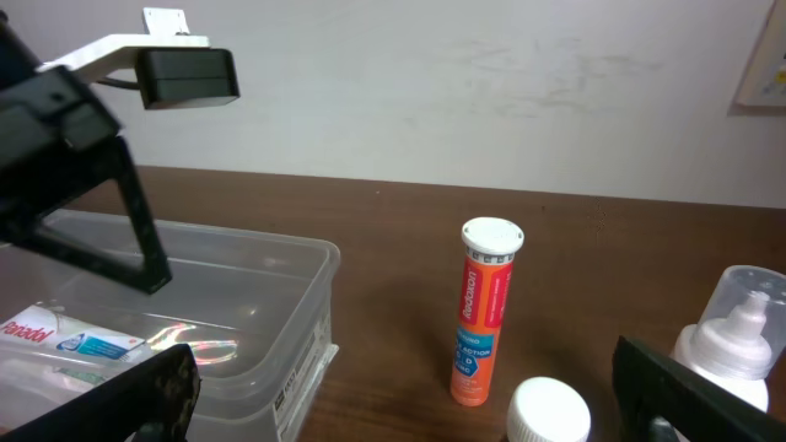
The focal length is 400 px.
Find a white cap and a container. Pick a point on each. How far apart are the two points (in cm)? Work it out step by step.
White cap: pixel (547, 411), depth ≈ 15.1 cm
Container: pixel (493, 237), depth ≈ 22.0 cm
Gap across the image ≈ 6.4 cm
Depth gap = 22.0 − 15.1 = 6.9 cm
Distance = √(gap across the image² + depth gap²) = √(6.4² + 6.9²) = 9.4 cm
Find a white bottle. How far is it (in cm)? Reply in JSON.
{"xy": [730, 345], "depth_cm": 18.1}
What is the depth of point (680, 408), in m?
0.07
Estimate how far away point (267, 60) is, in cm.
56.8
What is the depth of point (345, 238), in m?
0.48
